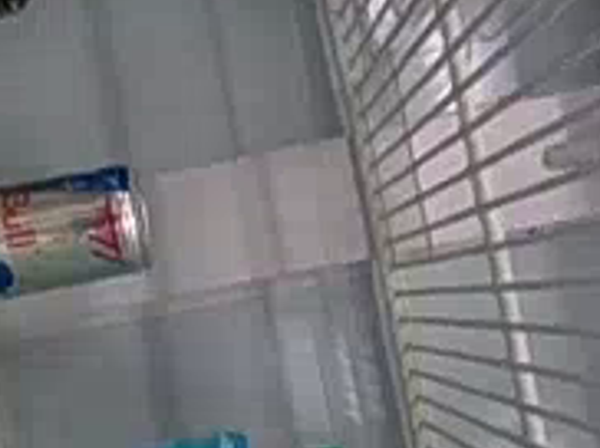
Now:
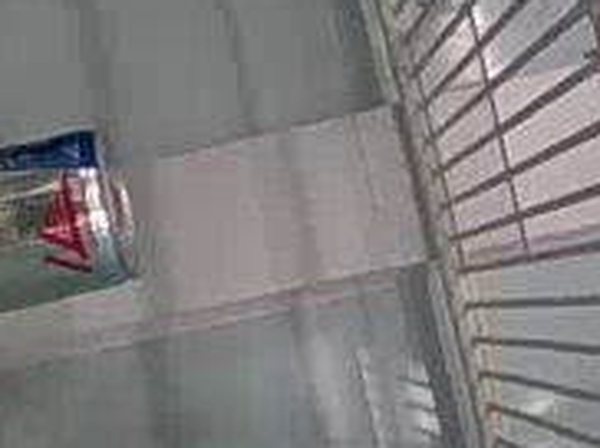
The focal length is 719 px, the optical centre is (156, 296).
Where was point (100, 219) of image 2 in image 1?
[130, 226]
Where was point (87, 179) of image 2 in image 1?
[122, 199]
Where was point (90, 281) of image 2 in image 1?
[121, 269]
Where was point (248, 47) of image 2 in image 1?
[235, 86]
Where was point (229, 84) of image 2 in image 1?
[219, 114]
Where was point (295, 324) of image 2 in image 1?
[266, 305]
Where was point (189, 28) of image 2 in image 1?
[189, 69]
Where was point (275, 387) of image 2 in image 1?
[249, 354]
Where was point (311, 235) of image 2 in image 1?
[280, 236]
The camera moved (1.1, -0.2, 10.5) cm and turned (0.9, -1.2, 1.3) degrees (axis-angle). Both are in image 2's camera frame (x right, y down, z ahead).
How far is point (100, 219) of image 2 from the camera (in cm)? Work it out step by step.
In image 1: (130, 226)
Lens distortion: small
Corrected for the turn = (130, 226) rotated by (-0.9, 1.2, -1.3) degrees = (144, 238)
Shift in x = 144 - 100 = 44 px
Pixels from centre = 144 - 156 = -12 px
Depth = (focal length * move right - pixels from centre * move ahead) / shift = (719 * 1.1 - (-12) * 10.5) / 44 = (790.9 - (-126)) / 44 = 916.9 / 44 = 20.8 cm
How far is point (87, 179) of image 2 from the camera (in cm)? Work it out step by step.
In image 1: (122, 199)
Lens distortion: small
Corrected for the turn = (122, 199) rotated by (-0.9, 1.2, -1.3) degrees = (135, 211)
Shift in x = 135 - 87 = 48 px
Pixels from centre = 135 - 156 = -21 px
Depth = (focal length * move right - pixels from centre * move ahead) / shift = (719 * 1.1 - (-21) * 10.5) / 48 = (790.9 - (-220.5)) / 48 = 1011.4 / 48 = 21.1 cm
